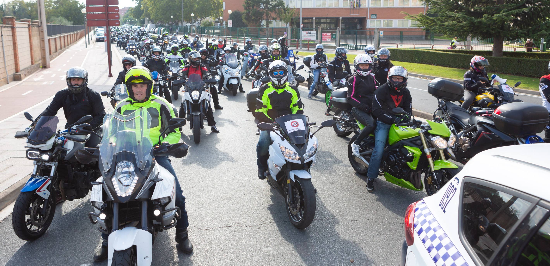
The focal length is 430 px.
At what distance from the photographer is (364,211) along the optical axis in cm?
545

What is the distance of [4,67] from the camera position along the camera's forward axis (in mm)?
19344

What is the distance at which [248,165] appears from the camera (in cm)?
750

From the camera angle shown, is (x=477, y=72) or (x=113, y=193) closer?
(x=113, y=193)

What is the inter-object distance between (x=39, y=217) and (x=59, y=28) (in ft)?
177

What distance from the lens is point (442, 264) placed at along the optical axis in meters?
2.26

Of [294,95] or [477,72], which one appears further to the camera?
[477,72]

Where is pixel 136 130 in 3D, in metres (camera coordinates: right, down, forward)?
(-1.17, -0.02, 3.65)

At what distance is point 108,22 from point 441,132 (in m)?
19.7

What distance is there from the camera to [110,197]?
11.2 ft

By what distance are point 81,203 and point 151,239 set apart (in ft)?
9.12

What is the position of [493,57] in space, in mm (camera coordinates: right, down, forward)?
(10805, -3745, 21359)

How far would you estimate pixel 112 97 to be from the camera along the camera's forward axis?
9.52 m

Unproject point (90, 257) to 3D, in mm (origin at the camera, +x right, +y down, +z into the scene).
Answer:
(-1818, 1229, 4266)

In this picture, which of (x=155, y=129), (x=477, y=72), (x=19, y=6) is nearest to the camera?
(x=155, y=129)

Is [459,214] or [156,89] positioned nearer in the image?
[459,214]

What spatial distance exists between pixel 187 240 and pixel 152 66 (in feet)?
33.2

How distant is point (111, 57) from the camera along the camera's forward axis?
923 inches

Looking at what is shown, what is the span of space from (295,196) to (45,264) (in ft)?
8.54

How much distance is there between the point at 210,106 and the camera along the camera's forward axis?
1004 centimetres

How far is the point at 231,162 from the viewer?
7703 millimetres

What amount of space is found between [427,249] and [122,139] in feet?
8.03

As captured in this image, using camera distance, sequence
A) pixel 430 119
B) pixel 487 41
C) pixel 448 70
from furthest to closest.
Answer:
pixel 487 41 > pixel 448 70 > pixel 430 119
